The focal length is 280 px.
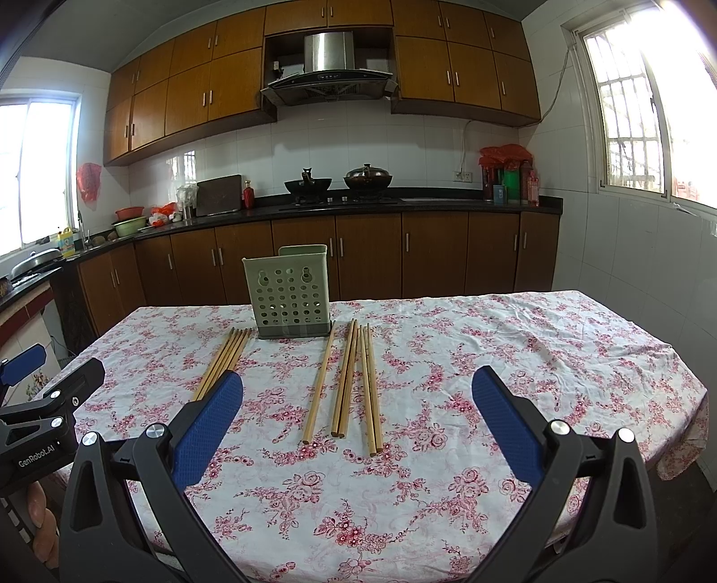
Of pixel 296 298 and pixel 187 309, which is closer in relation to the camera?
pixel 296 298

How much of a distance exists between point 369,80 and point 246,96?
2.650ft

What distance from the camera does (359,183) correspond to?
1.648 meters

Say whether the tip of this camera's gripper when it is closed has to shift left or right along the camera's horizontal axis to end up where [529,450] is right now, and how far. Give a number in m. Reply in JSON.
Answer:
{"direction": "right", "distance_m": 0.049}

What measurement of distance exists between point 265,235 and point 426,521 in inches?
62.56

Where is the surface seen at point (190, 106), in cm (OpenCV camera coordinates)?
(-120.1, -132.5, 137.1)

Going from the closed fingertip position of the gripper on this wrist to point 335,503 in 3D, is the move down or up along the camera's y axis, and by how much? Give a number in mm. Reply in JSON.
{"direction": "down", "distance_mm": 142}

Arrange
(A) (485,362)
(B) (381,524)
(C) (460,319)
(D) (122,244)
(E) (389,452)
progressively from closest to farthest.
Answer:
(B) (381,524) < (E) (389,452) < (A) (485,362) < (C) (460,319) < (D) (122,244)

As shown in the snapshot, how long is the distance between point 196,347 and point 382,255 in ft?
4.236

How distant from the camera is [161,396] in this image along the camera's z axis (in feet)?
0.957

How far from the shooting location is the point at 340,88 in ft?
4.879

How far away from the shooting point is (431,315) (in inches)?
20.42

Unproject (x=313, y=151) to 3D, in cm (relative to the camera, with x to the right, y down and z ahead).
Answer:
(-34.0, -105.4, 188.6)

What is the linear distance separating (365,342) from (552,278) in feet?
6.160

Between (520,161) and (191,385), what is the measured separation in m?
2.290

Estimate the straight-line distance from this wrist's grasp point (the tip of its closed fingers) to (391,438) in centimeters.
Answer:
17.0

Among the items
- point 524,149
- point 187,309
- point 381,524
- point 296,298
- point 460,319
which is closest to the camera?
point 381,524

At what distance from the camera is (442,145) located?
1.874 metres

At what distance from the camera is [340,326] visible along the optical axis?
491mm

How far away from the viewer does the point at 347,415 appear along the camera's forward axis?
0.936 ft

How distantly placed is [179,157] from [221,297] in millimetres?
1387

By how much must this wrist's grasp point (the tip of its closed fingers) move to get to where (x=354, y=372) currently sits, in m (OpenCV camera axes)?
(-0.006, 0.072, 0.231)

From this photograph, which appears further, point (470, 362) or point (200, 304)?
point (200, 304)

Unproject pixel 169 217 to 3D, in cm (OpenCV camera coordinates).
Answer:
(-160.8, -63.1, 189.7)

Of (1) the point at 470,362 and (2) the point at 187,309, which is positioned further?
(2) the point at 187,309

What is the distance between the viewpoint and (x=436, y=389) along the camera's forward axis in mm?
320

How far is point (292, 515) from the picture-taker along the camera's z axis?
6.60 inches
